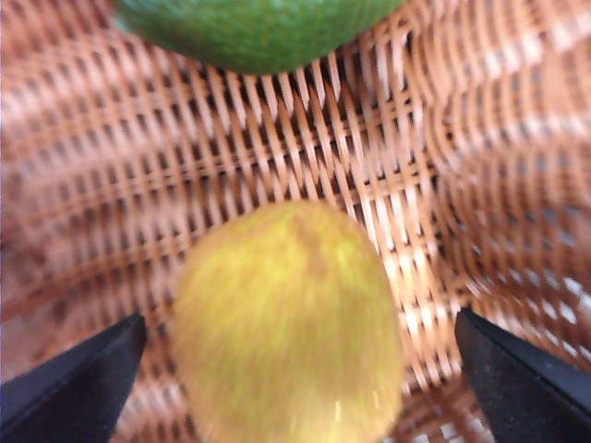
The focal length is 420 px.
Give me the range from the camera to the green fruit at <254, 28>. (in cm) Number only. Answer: 9.1
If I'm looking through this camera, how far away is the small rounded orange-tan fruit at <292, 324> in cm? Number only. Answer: 9.0
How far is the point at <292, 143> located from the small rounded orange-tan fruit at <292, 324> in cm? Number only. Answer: 6.4
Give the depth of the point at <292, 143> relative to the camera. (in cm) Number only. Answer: 13.3
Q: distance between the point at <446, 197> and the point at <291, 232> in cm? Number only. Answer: 5.9
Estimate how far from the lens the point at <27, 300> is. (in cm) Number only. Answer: 12.9
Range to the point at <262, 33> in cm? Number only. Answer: 9.3
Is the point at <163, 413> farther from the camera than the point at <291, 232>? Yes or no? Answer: Yes.
